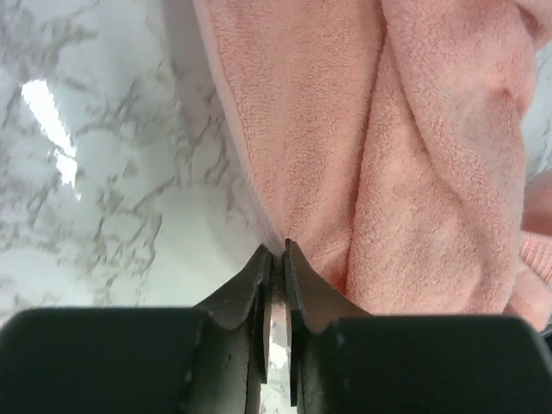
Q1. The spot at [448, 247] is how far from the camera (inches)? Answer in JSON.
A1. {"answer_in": 7.4}

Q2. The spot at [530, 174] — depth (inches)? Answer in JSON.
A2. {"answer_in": 10.0}

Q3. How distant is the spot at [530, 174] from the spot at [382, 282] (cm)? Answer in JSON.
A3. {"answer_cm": 16.6}

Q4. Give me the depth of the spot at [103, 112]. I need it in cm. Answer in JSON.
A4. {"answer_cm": 13.3}

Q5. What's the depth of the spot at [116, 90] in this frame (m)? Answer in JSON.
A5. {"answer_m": 0.131}

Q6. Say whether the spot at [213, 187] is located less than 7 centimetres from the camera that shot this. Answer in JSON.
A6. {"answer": false}

